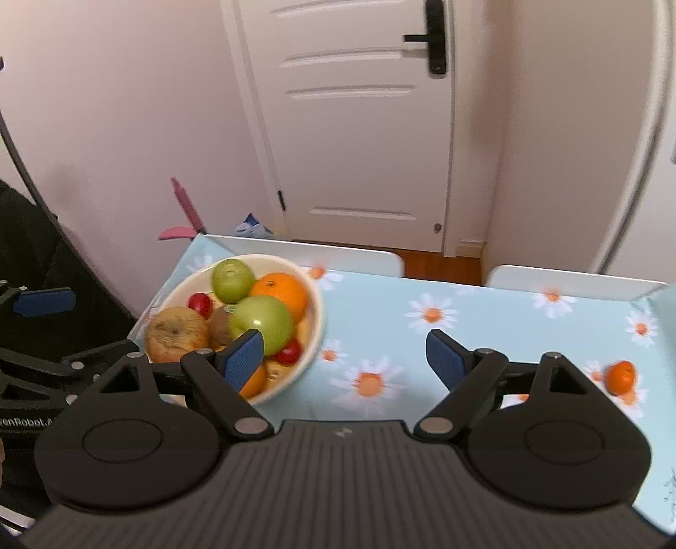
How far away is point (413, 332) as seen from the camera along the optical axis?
31.5 cm

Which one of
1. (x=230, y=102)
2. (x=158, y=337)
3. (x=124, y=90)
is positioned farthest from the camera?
(x=230, y=102)

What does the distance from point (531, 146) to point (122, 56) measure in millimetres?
1125

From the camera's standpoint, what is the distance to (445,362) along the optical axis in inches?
4.48

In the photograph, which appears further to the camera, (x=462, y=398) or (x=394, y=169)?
(x=394, y=169)

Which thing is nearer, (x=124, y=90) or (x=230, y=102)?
(x=124, y=90)

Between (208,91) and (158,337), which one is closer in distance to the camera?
(158,337)

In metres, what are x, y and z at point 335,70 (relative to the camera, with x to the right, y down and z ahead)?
(-0.023, -0.688, 1.000)

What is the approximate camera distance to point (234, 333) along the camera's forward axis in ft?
0.838

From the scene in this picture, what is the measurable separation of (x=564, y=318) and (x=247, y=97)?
50.82 inches

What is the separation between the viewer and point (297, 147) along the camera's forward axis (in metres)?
1.268

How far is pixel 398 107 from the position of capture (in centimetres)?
103.8

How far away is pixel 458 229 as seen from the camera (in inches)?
53.03

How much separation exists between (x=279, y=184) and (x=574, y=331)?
135.8cm

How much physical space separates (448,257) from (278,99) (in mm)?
1038

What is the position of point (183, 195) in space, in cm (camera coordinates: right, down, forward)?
(-28.6, -11.7, 51.0)

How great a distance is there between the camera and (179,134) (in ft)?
2.855

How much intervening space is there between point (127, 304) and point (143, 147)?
45.8 centimetres

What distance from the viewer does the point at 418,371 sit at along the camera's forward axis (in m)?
0.283

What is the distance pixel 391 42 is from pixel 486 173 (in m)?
0.613

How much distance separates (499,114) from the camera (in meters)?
0.937

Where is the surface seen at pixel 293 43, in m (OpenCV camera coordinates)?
(-0.180, -0.797, 0.952)

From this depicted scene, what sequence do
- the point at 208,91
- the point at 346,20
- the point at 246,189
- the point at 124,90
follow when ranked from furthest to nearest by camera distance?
the point at 246,189 → the point at 208,91 → the point at 346,20 → the point at 124,90
